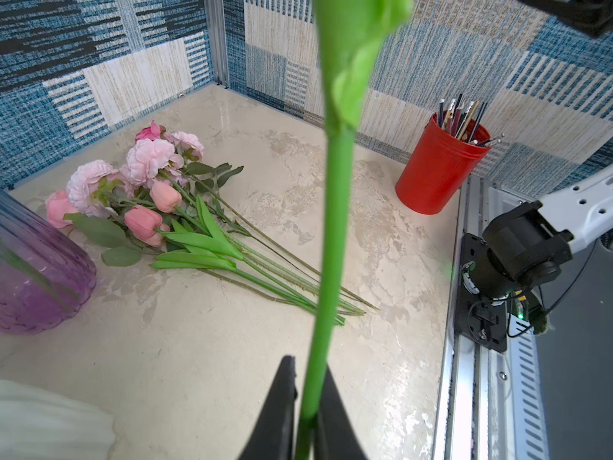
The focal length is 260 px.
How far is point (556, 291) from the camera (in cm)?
45.4
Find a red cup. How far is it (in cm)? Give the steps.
Pixel: (444, 158)
Opposite edges: (413, 209), (456, 139)
Size in the image = √((456 - 413)² + (209 - 139)²) = 82 px
True size ≈ 14.9 cm
Depth = focal length · true size / size in the image = 260 · 14.9 / 82 = 47.2 cm
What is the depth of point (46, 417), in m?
0.176
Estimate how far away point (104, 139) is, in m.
0.544
